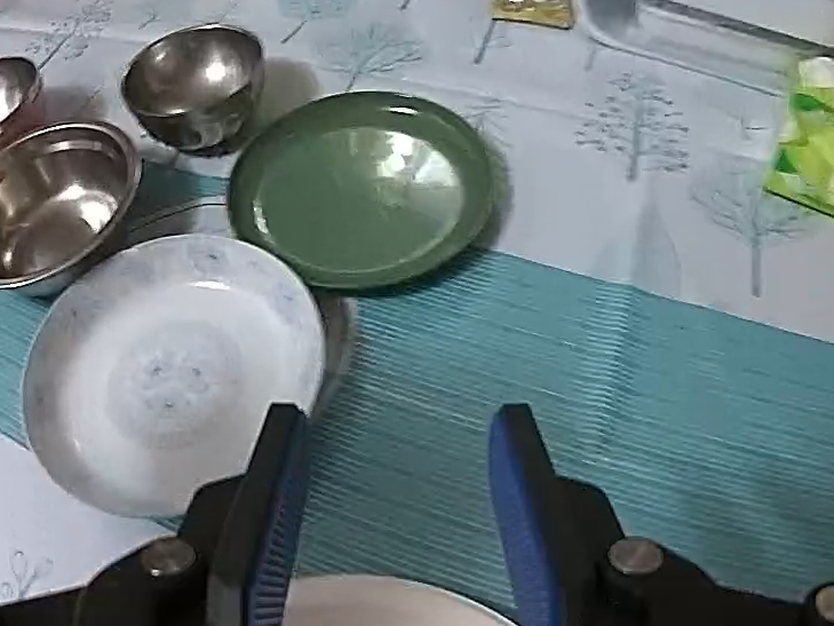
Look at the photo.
Input: I need to know which of the large white plate near column 156, row 364 and the green plate near column 366, row 189 is farther from the camera.
Output: the green plate
Input: Would a ruler show the green plate near column 366, row 189 as wider than 30 cm?
Output: nope
